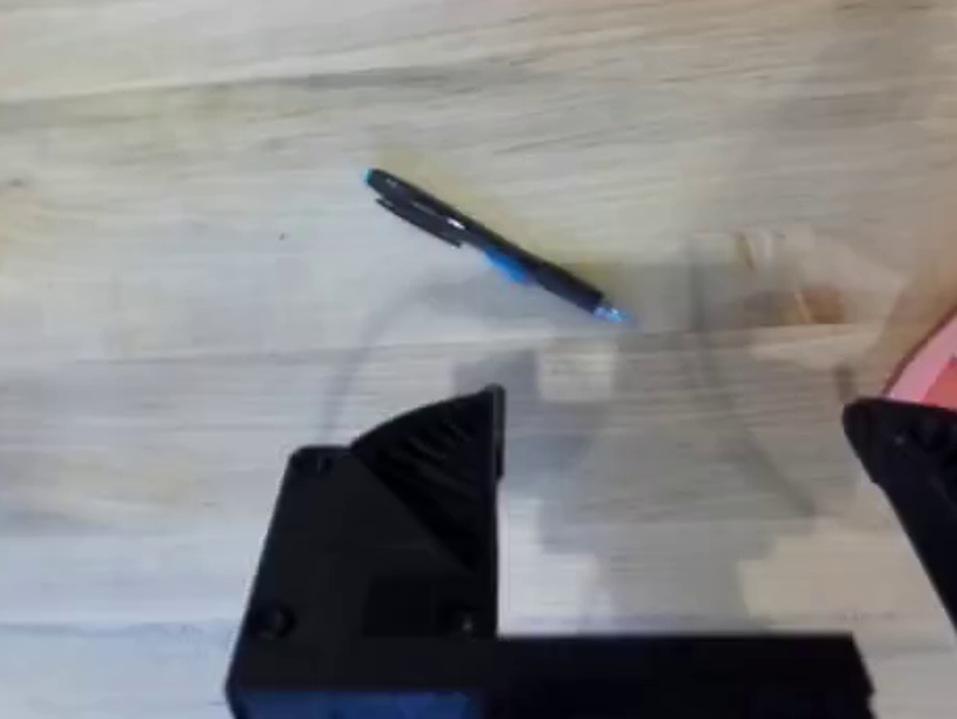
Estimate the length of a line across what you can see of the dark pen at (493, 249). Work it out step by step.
Actual size ≈ 14.5 cm
Edges: (367, 179), (626, 323)
Size in the image = √((626 − 367)² + (323 − 179)²) = 296 px
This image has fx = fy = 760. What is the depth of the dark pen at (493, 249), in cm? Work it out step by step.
Depth = focal length × actual size / size in the image = 760 × 14.5 / 296 = 37.2 cm
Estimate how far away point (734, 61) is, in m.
0.360
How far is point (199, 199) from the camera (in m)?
0.386
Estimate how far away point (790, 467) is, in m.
0.361
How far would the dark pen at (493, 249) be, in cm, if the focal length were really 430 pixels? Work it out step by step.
Depth = focal length × actual size / size in the image = 430 × 14.5 / 296 = 21.1 cm
